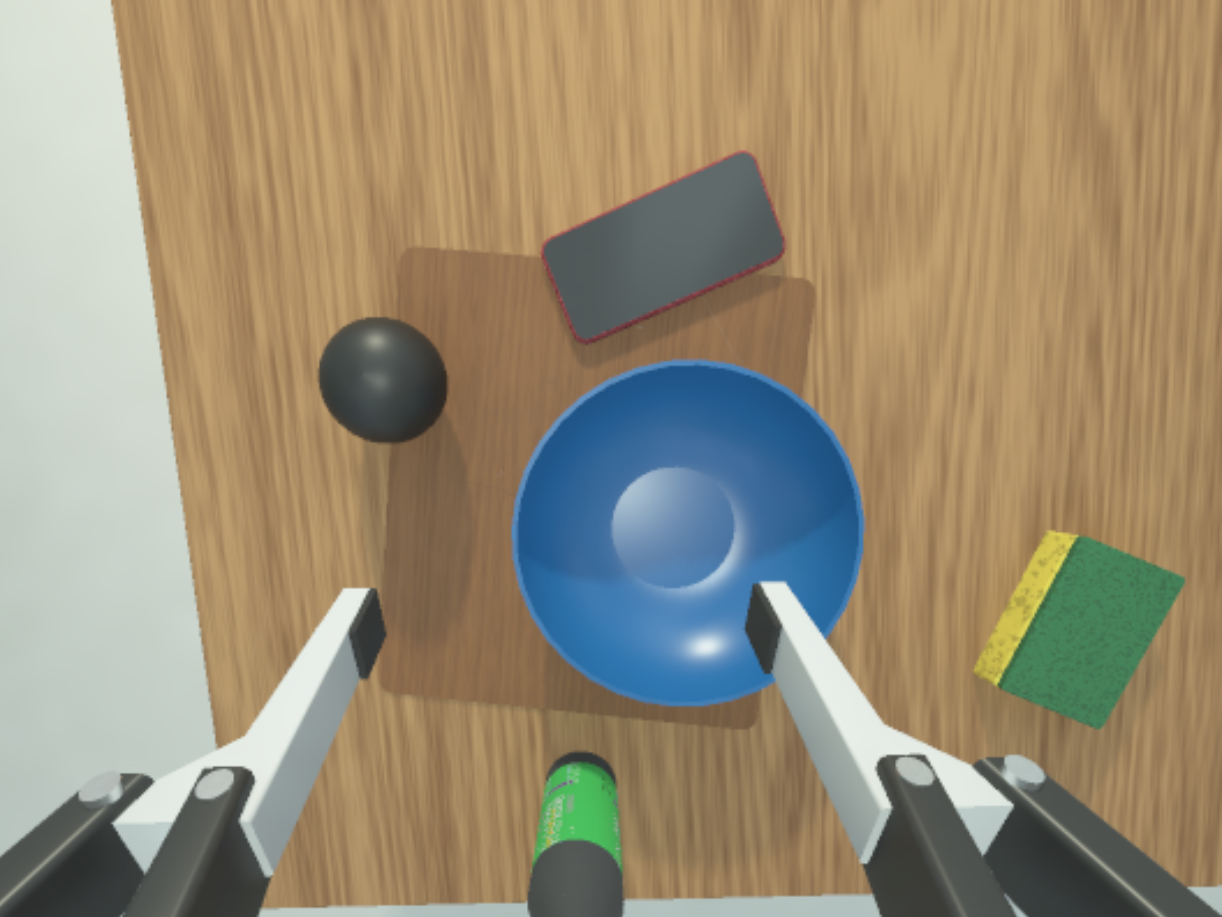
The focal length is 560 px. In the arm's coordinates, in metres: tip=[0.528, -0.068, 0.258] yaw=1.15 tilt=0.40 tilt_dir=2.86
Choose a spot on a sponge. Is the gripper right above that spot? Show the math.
Sponge: pixel (1077, 626)
Spot straight below the gripper: (586, 511)
Offset right in the image ~ 0.301 m
Offset up in the image ~ -0.071 m
Image right, in the arm's axes = (cos(yaw), sin(yaw)) = (cos(1.15), sin(1.15)) = (0.408, 0.913)
Image up, in the arm's axes = (-sin(yaw), cos(yaw)) = (-0.913, 0.408)
Move = offset right * image right + offset up * image up = 0.301 * (0.408, 0.913) + (-0.071) * (-0.913, 0.408) = (0.188, 0.246) m
Goal = tip + move = (0.528, -0.068) + (0.188, 0.246) = (0.716, 0.178) m
Length of the move = sqrt(0.188**2 + 0.246**2) = 0.310 m
Lined up (within 0.02 m)? 0.310 >= 0.02, so no
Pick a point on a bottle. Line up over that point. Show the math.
Bottle: pixel (577, 883)
Spot straight below the gripper: (586, 511)
Offset right in the image ~ -0.004 m
Offset up in the image ~ -0.176 m
Image right, in the arm's axes = (cos(yaw), sin(yaw)) = (cos(1.15), sin(1.15)) = (0.408, 0.913)
Image up, in the arm's axes = (-sin(yaw), cos(yaw)) = (-0.913, 0.408)
Move = offset right * image right + offset up * image up = -0.004 * (0.408, 0.913) + (-0.176) * (-0.913, 0.408) = (0.159, -0.075) m
Goal = tip + move = (0.528, -0.068) + (0.159, -0.075) = (0.687, -0.143) m
Length of the move = sqrt(0.159**2 + (-0.075)**2) = 0.176 m
Lined up to begin with (within 0.02 m)? 0.176 >= 0.02, so no
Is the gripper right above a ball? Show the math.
Ball: pixel (383, 380)
Spot straight below the gripper: (586, 511)
Offset right in the image ~ -0.108 m
Offset up in the image ~ 0.077 m
Image right, in the arm's axes = (cos(yaw), sin(yaw)) = (cos(1.15), sin(1.15)) = (0.408, 0.913)
Image up, in the arm's axes = (-sin(yaw), cos(yaw)) = (-0.913, 0.408)
Move = offset right * image right + offset up * image up = -0.108 * (0.408, 0.913) + 0.077 * (-0.913, 0.408) = (-0.114, -0.067) m
Goal = tip + move = (0.528, -0.068) + (-0.114, -0.067) = (0.414, -0.135) m
Length of the move = sqrt((-0.114)**2 + (-0.067)**2) = 0.132 m
Lined up (within 0.02 m)? 0.132 >= 0.02, so no
